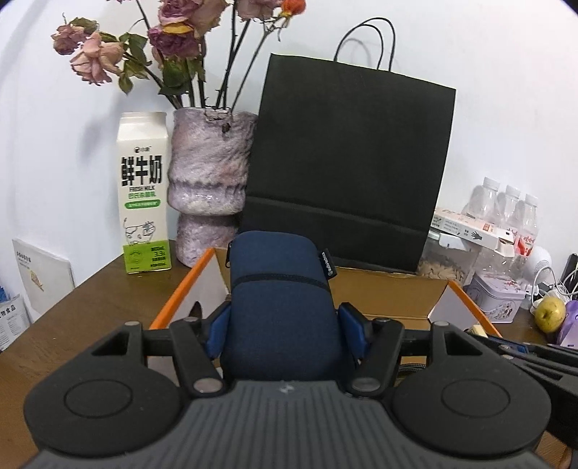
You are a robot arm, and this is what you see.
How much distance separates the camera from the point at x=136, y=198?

32.8 centimeters

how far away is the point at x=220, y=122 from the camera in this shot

32.0 centimeters

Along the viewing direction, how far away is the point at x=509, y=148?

37.4 centimeters

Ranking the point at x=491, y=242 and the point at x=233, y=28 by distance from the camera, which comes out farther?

the point at x=491, y=242

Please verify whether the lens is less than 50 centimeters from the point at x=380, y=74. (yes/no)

yes

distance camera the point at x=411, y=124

29.5 centimeters

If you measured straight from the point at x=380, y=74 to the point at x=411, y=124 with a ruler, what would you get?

7.6 centimeters

